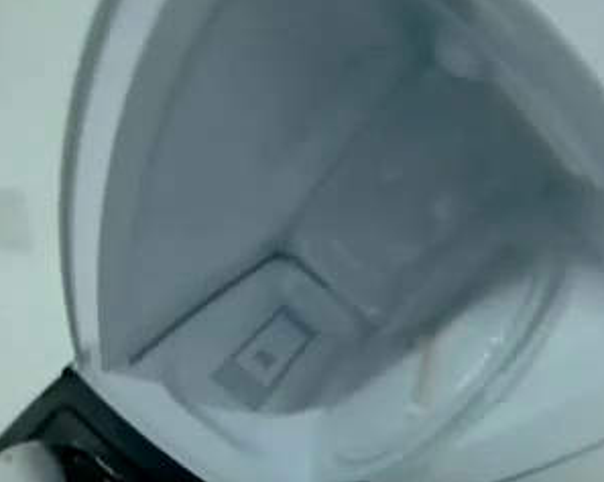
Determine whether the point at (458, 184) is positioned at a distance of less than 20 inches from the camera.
Yes.

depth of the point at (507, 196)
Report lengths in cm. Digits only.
27.4

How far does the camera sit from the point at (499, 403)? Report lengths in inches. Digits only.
3.6

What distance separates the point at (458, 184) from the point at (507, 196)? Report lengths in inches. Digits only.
2.1

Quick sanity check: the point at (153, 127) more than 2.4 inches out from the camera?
Yes.

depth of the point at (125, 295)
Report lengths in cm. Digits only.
19.1

